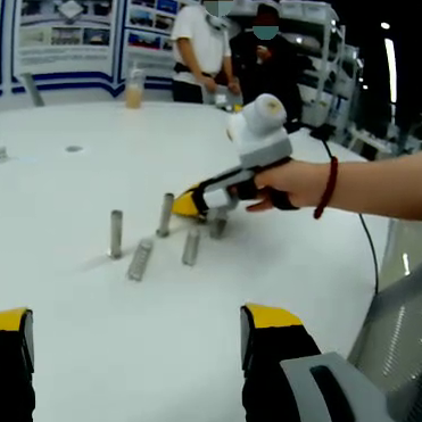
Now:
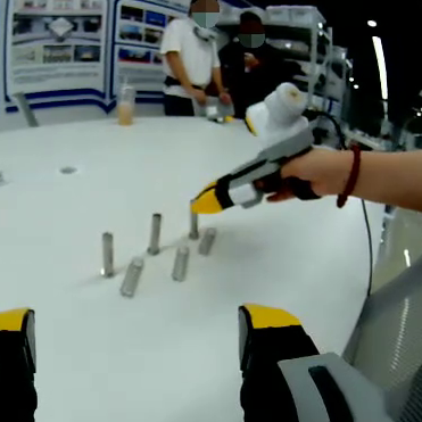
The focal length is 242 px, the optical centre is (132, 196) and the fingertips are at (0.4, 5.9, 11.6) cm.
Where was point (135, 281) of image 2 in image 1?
[143, 264]
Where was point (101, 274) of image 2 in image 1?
[108, 255]
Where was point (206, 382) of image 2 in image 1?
[207, 372]
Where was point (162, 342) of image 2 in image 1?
[169, 331]
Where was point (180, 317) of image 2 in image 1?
[189, 304]
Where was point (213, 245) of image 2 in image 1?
[224, 230]
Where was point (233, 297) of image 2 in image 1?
[243, 286]
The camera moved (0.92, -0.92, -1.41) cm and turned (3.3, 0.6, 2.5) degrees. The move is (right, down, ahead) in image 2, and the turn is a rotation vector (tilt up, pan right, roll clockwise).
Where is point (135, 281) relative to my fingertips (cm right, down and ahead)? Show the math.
Same point in image 1: (143, 264)
Lens distortion: small
Corrected for the turn = (143, 264) rotated by (-3.3, -0.6, -2.5) degrees = (144, 279)
Shift in x = 144 − 135 = 9 px, too small to triangulate
Depth by eye ≈ 26.6 cm
Right of the camera ≈ 0.4 cm
Down from the camera ≈ 9.8 cm
Offset = (right, down, depth) − fingertips = (0.4, 9.8, 26.6) − (0.4, 5.9, 11.6) = (0.0, 3.9, 15.0) cm
Between the fingers? no
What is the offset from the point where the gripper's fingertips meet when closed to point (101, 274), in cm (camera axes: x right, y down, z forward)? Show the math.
Same point in image 1: (108, 255)
Lens distortion: small
Corrected for the turn = (108, 255) rotated by (-3.3, -0.6, -2.5) degrees = (108, 271)
Shift in x = 108 − 101 = 7 px, too small to triangulate
Depth by eye ≈ 27.6 cm
Right of the camera ≈ -3.6 cm
Down from the camera ≈ 9.3 cm
Offset = (right, down, depth) − fingertips = (-3.6, 9.3, 27.6) − (0.4, 5.9, 11.6) = (-4.0, 3.4, 16.0) cm
Between the fingers? no
